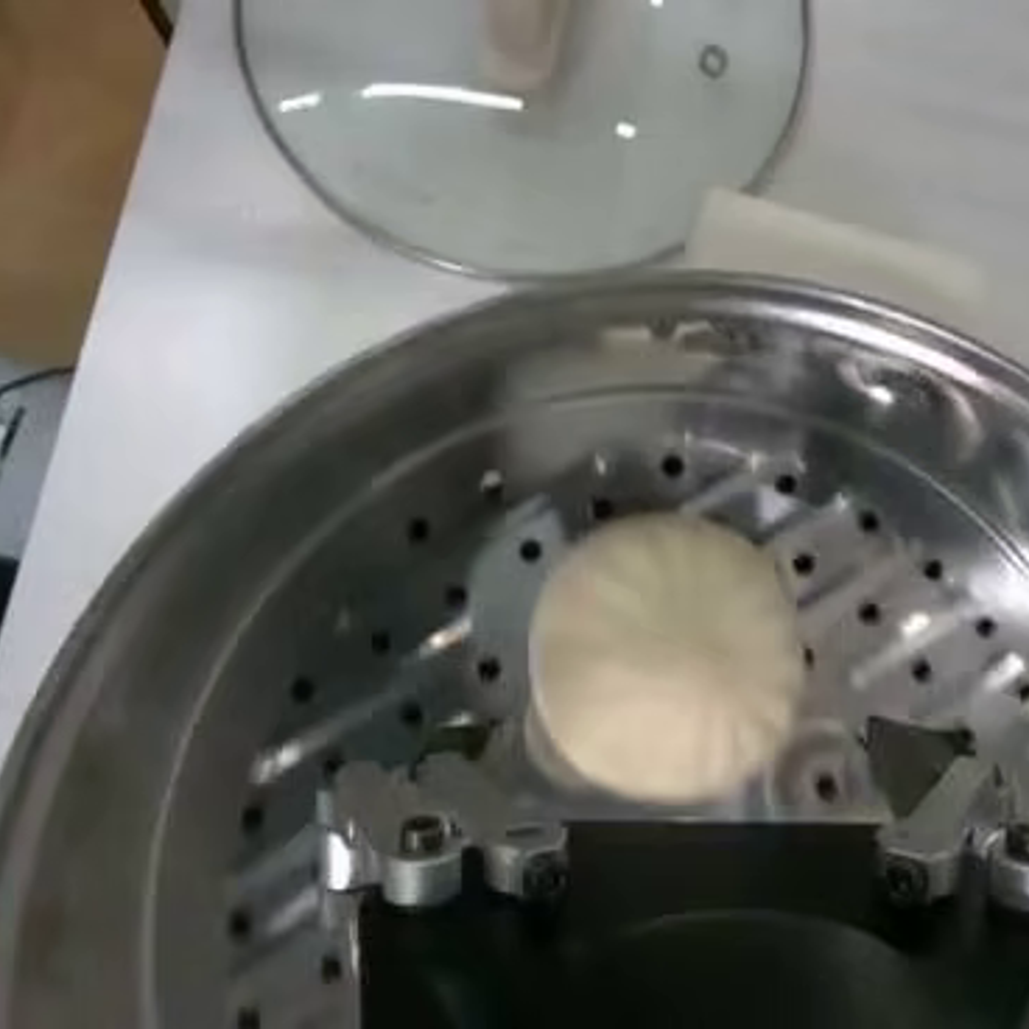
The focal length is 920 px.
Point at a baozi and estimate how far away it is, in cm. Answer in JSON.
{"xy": [664, 658], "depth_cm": 22.4}
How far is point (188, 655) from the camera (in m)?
0.237
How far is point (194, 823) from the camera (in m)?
0.246
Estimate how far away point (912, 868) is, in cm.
14.9
